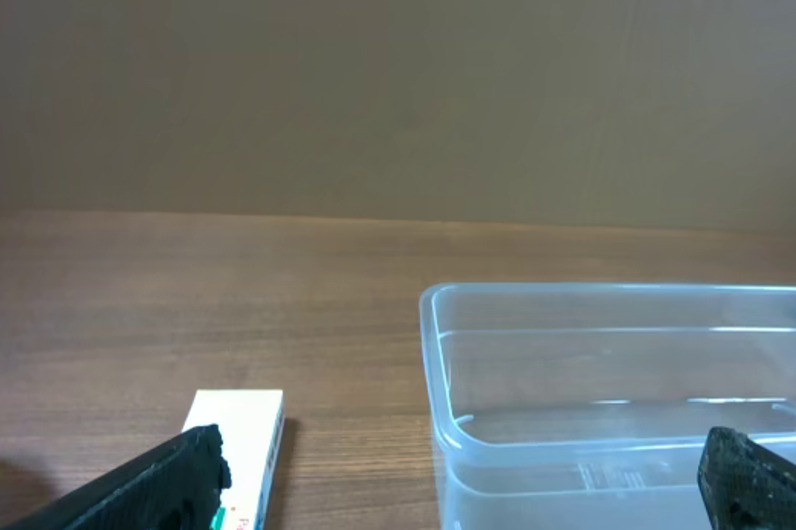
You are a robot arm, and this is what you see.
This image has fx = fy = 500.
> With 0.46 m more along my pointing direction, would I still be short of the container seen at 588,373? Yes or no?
No
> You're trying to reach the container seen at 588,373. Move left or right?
Right for the container seen at 588,373.
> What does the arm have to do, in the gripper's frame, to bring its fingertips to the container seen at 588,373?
Move 0.085 m to the right, 0.140 m down and 0.209 m forward.
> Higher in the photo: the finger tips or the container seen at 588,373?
The container seen at 588,373 is higher in the photo.
